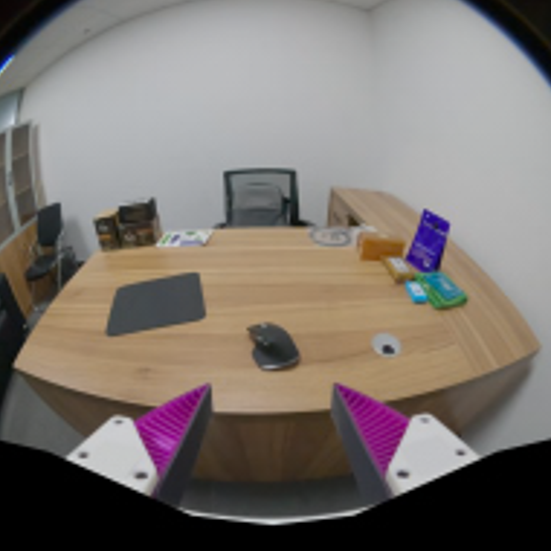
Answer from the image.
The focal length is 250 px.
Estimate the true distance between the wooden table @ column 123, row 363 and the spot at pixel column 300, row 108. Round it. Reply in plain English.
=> Best guess: 201 centimeters.
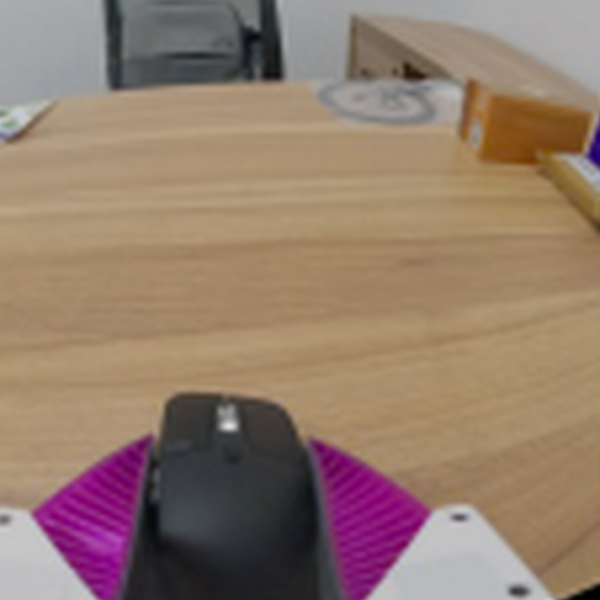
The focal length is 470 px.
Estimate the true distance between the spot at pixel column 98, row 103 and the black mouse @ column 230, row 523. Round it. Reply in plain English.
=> Best guess: 58 centimeters.
